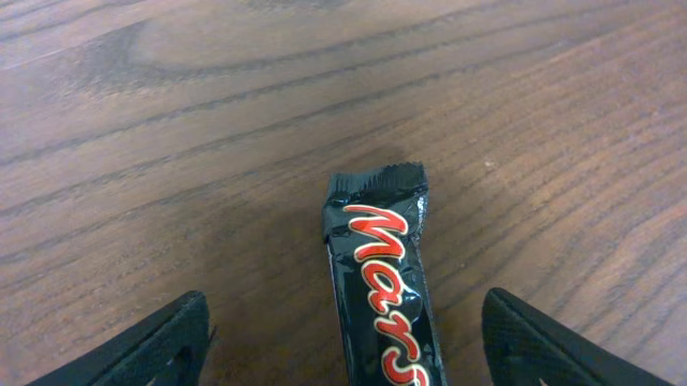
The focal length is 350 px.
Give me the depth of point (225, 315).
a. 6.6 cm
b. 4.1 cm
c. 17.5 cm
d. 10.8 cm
d. 10.8 cm
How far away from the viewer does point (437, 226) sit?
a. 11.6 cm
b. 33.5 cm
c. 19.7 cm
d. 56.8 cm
a. 11.6 cm
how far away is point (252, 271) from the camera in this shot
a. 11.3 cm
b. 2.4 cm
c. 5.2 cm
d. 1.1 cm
a. 11.3 cm
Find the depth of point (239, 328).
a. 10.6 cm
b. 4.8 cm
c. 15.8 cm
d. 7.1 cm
a. 10.6 cm
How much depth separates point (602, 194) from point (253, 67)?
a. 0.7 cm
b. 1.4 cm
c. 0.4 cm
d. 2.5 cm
d. 2.5 cm
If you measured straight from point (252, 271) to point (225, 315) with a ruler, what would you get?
1.5 cm
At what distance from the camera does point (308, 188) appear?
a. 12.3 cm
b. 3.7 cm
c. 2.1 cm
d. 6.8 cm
a. 12.3 cm
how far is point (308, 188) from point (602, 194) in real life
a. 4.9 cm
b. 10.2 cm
b. 10.2 cm
